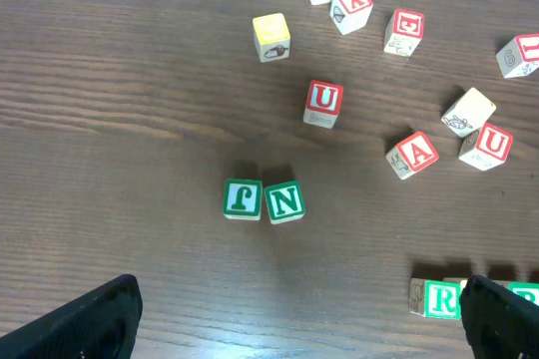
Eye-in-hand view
Query: Suppose I flip the picture like a mirror. Where does the red-lettered cube at pixel (411, 156) land relative to the green-lettered cube at pixel (243, 189): left or right?
Result: left
Query: Someone faces the lens and wants the green-lettered cube at pixel (243, 189). Starting from the red-lettered cube at pixel (411, 156), which way should they reach, their left or right?
Result: right
